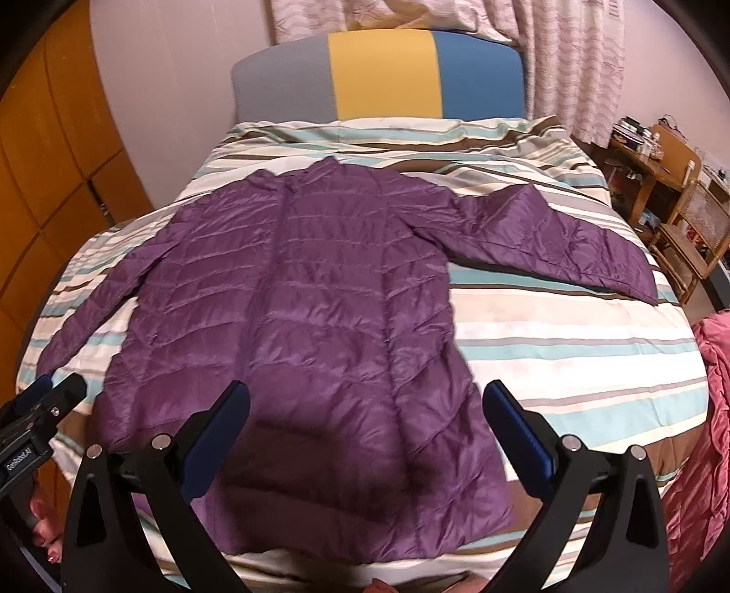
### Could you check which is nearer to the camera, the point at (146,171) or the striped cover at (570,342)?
striped cover at (570,342)

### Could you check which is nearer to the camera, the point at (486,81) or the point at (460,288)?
point at (460,288)

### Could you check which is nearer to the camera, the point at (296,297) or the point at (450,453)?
point at (450,453)

